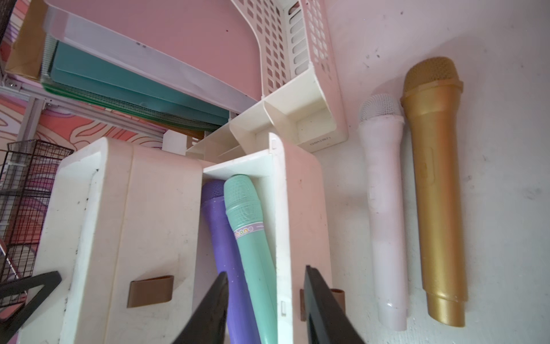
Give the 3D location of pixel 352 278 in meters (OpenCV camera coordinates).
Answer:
(0.110, 0.127, 0.246)

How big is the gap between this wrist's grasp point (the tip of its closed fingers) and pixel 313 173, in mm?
126

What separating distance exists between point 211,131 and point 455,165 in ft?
1.215

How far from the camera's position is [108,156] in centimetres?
18.2

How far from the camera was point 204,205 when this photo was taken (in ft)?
0.846

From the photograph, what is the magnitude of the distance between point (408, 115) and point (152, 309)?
12.66 inches

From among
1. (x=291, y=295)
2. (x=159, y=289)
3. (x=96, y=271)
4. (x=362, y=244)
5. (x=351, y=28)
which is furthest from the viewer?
(x=351, y=28)

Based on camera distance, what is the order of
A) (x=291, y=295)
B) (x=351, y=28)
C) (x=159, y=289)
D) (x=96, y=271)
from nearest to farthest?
(x=291, y=295), (x=96, y=271), (x=159, y=289), (x=351, y=28)

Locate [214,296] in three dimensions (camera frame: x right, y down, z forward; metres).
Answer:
(-0.021, 0.047, 0.077)

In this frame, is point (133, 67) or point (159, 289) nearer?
point (159, 289)

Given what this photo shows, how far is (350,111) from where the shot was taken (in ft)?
0.931

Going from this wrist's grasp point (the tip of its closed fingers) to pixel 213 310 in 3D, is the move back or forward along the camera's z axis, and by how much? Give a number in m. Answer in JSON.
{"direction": "back", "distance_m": 0.023}

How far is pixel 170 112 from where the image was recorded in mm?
320

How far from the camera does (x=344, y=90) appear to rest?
11.64 inches

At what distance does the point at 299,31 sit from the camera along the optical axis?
379mm

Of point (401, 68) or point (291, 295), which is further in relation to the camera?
point (401, 68)

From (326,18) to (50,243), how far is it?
53.7cm

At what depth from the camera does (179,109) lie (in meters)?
0.324

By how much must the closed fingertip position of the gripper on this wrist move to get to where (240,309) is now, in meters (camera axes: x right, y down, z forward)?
(-0.030, 0.095, 0.123)

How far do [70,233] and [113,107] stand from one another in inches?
7.22

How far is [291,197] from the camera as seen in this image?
6.37 inches

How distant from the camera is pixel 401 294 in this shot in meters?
0.195

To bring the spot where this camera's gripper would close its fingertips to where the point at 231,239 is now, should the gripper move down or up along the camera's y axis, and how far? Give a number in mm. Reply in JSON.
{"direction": "down", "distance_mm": 28}

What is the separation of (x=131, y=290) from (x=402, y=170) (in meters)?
0.309

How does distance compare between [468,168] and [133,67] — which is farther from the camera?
[133,67]

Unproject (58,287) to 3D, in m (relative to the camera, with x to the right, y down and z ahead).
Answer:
(-0.287, 0.148, 0.265)

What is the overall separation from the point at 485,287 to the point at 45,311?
0.500 m
